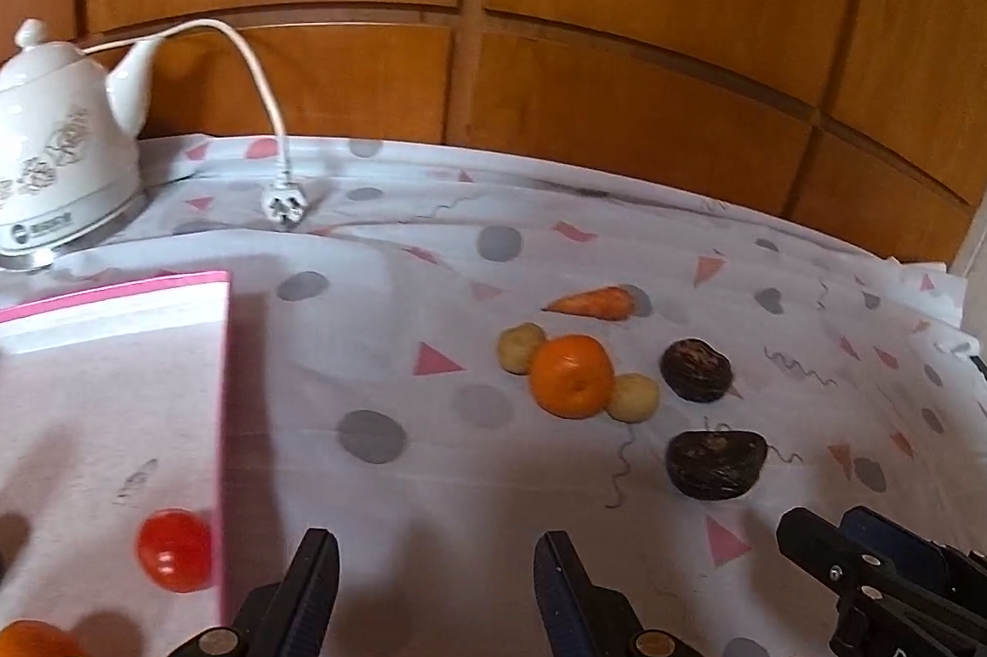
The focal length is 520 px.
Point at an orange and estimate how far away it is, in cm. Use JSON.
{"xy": [573, 369], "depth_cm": 23.0}
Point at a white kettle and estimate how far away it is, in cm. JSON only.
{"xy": [53, 173], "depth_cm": 27.7}
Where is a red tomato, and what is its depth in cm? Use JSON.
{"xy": [175, 538], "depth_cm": 15.1}
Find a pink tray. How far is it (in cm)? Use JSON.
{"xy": [66, 419], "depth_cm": 20.9}
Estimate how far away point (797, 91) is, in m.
0.362
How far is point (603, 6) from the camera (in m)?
0.339
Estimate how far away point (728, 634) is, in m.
0.170
